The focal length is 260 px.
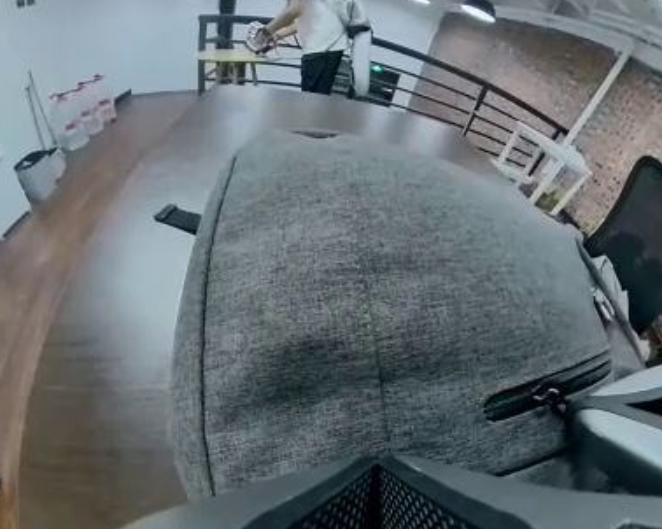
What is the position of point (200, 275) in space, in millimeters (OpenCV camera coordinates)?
(-63, 4, 124)

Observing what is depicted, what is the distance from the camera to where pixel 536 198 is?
2.588m

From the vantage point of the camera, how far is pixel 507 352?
0.092 meters

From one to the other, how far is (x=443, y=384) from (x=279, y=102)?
0.717 meters

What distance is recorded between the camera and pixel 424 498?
0.053m

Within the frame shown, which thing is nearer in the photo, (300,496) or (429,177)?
(300,496)

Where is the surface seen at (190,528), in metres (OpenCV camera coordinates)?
(-0.039, 0.062, 0.043)

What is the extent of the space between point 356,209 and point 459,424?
105 mm

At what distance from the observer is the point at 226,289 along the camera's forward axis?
0.114 m

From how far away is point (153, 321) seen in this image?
0.646ft

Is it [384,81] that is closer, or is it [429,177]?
[429,177]

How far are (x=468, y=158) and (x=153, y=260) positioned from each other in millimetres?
694

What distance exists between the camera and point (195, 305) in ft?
0.378

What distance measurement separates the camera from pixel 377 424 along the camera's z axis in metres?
0.082

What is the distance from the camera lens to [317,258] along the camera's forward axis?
11.3 cm

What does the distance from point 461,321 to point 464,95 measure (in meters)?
3.789

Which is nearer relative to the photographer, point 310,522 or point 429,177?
point 310,522

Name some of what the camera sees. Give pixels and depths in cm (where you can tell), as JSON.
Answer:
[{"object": "person", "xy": [305, 7]}, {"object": "zipper", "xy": [545, 398], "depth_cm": 8.4}, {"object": "bag", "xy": [365, 281], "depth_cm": 10.7}]
